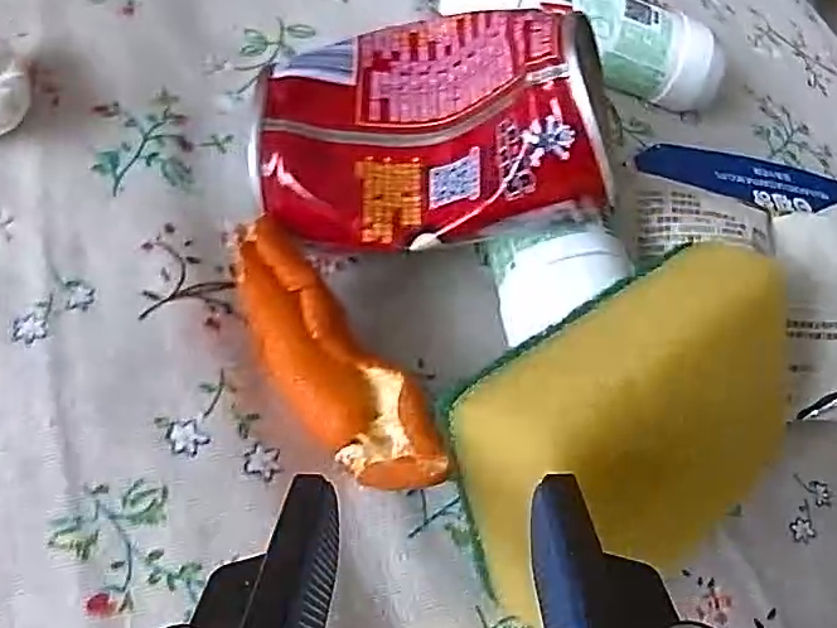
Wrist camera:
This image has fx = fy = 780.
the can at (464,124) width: 8.2 centimeters.
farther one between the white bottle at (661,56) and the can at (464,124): The white bottle.
